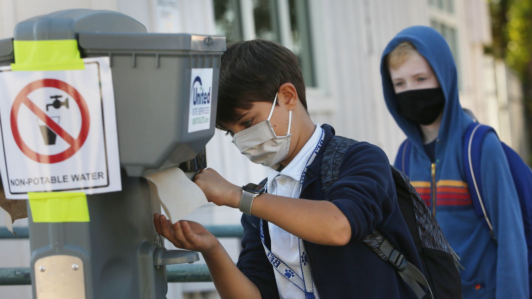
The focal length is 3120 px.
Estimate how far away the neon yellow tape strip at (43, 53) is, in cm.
542.7
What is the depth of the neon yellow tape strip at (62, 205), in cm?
545.7
